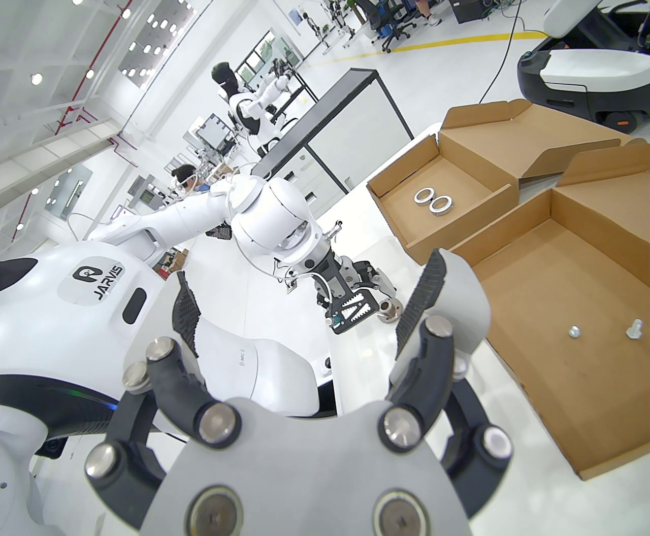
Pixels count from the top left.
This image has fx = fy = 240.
The depth at the point at (506, 138) is 0.5 m.
The actual distance between the point at (484, 38) and the bushing at (389, 307) is close to 3.3 m.
Comparing the bushing at (389, 307) and the point at (400, 175), the more distant object is the point at (400, 175).
Of the point at (467, 8) and the point at (331, 148), the one nearer the lens is the point at (331, 148).
Looking through the camera, the point at (484, 38) is about 2.2 m away.
The depth of the point at (145, 80) exceeds that of the point at (417, 58) by 1.8 m.
In the real scene, the point at (467, 8) and the point at (506, 138) are separated by 3.6 m, point to point.
